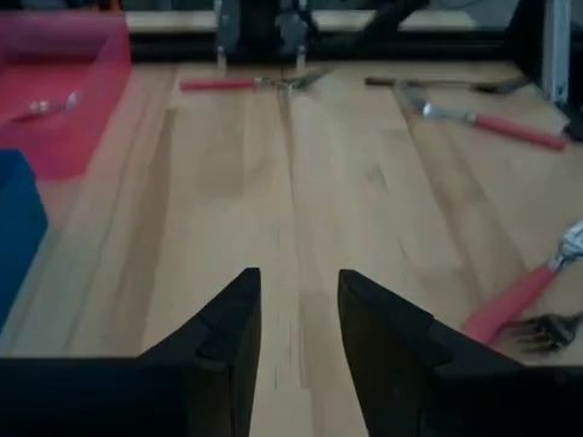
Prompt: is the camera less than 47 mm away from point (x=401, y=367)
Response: No

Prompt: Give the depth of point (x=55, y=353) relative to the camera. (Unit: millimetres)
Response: About 254 mm

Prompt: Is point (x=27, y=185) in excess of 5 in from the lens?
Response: Yes

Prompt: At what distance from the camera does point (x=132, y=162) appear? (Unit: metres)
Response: About 0.393 m

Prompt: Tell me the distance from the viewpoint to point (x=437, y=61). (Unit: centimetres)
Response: About 56.2 cm

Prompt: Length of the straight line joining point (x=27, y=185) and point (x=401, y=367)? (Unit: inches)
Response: About 12.5 in

